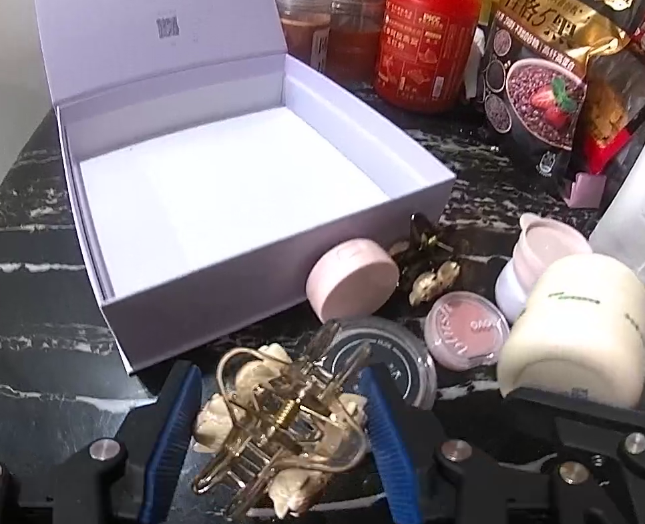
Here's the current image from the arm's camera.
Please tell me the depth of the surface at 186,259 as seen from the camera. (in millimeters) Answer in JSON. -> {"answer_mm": 250}
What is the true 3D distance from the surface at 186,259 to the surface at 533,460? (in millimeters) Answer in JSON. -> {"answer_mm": 244}
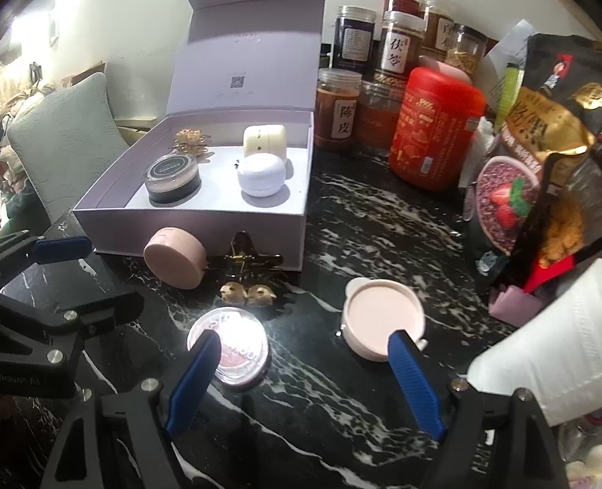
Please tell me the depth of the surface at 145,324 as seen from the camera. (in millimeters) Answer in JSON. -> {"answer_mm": 163}
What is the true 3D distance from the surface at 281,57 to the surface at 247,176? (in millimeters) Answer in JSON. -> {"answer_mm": 208}
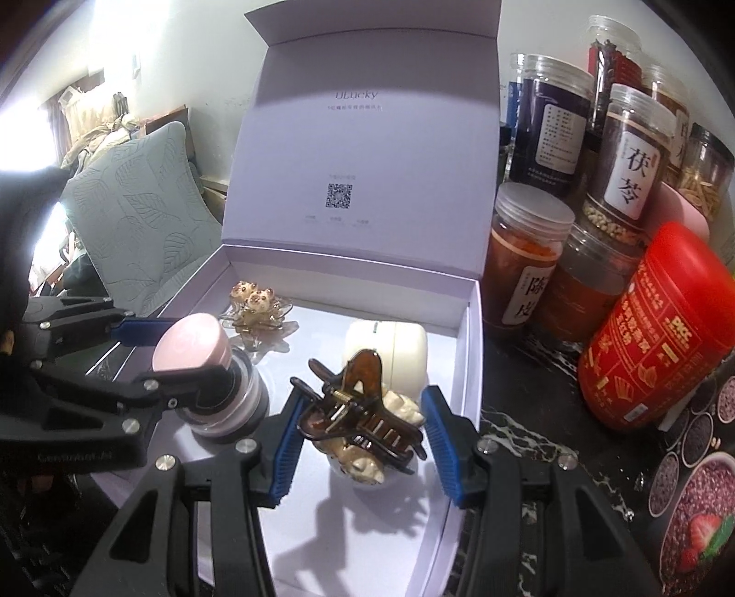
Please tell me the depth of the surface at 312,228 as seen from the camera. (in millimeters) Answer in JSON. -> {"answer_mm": 206}
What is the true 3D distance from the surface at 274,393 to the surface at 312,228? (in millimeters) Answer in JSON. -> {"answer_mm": 126}
